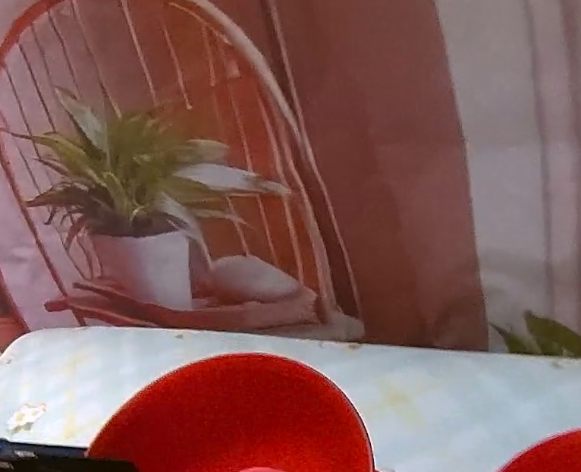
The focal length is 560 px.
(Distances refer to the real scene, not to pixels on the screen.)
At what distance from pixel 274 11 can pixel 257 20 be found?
15mm

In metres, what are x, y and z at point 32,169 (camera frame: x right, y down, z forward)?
(-0.289, -0.088, 0.596)

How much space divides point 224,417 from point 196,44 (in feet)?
1.010

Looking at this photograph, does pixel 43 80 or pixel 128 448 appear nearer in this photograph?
pixel 128 448

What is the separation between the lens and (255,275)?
0.513m

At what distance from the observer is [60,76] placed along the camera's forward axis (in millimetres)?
499

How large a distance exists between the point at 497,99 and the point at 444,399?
18.8 cm

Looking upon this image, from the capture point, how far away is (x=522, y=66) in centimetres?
31.2

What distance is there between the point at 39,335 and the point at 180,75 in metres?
0.332

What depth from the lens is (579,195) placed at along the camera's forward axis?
331mm

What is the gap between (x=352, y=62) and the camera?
0.367 meters

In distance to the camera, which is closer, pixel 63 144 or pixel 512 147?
pixel 512 147

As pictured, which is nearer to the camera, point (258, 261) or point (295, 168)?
point (295, 168)

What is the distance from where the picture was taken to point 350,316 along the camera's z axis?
0.490 meters

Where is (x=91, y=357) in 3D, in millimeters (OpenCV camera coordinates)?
(-184, 103, 492)

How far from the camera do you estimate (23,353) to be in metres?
0.553

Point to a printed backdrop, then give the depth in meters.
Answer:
[455, 111], 0.351 meters

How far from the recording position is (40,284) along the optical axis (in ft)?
2.370
